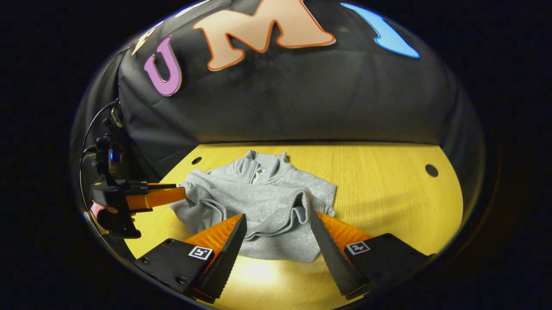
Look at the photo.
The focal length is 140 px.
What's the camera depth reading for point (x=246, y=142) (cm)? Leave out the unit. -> 52.0
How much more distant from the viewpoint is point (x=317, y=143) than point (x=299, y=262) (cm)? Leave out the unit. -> 26.1
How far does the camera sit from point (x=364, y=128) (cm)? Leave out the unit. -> 33.0
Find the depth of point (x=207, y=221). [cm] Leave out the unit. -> 22.8
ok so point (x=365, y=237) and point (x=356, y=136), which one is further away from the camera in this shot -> point (x=356, y=136)
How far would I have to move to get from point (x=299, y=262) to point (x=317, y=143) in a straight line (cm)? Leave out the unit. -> 35.7
